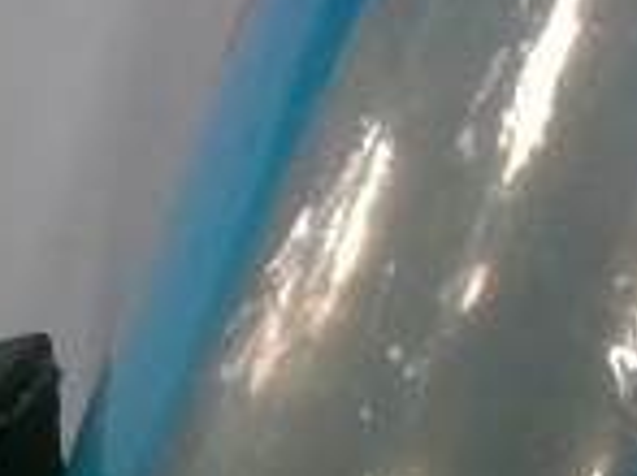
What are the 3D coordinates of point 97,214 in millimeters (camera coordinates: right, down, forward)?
(-27, -3, 116)

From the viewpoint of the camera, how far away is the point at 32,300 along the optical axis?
11.5cm

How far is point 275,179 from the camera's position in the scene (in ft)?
0.20

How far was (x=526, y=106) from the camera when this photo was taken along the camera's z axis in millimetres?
57

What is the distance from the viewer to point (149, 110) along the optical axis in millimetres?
117

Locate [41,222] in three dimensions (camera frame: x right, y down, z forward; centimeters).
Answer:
(-3.4, -0.2, 11.6)

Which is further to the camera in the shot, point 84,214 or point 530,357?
point 84,214

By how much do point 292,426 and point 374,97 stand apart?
2.1 cm

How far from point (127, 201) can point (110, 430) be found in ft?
0.18

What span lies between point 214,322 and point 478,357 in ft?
0.06

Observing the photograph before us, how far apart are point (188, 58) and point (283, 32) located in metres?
0.05

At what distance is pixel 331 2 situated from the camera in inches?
2.45

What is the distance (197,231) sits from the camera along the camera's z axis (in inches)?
2.56

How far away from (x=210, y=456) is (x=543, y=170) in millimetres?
27

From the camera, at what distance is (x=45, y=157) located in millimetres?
117

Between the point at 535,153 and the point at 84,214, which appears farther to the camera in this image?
the point at 84,214

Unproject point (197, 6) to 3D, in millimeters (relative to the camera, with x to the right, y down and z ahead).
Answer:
(-15, -28, 118)

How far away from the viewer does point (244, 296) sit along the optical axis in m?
0.06

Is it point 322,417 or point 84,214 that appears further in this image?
point 84,214

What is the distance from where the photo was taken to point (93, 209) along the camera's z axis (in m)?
0.12
